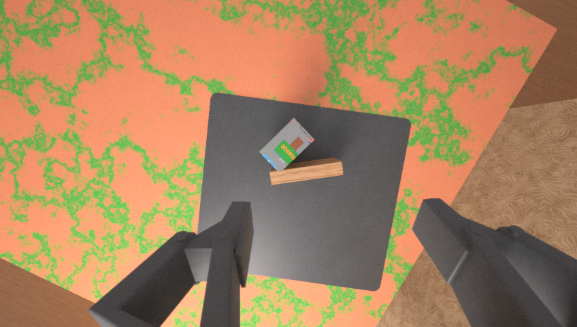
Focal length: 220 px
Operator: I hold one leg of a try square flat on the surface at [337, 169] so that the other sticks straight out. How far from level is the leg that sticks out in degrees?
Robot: 90°
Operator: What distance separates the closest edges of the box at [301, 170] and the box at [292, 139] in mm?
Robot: 4 millimeters
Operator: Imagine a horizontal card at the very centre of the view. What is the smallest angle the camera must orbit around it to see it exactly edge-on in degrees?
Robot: 84°
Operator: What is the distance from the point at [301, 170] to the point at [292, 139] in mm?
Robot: 80 millimeters
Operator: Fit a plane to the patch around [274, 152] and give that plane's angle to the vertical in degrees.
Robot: 90°
